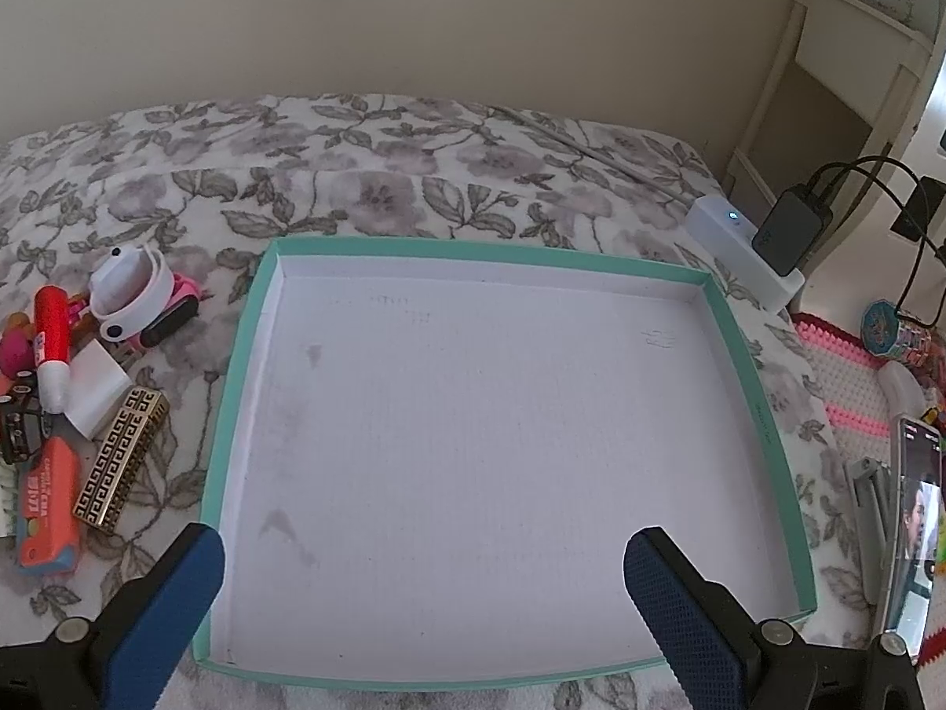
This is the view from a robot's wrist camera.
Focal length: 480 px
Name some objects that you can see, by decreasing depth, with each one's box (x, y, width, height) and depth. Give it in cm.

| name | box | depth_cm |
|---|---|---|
| white power strip | [685, 195, 120, 118] | 32.9 |
| black power adapter | [752, 185, 80, 91] | 26.0 |
| white tray with green rim | [195, 237, 621, 453] | 23.0 |
| red tube with white cap | [34, 285, 36, 129] | 20.1 |

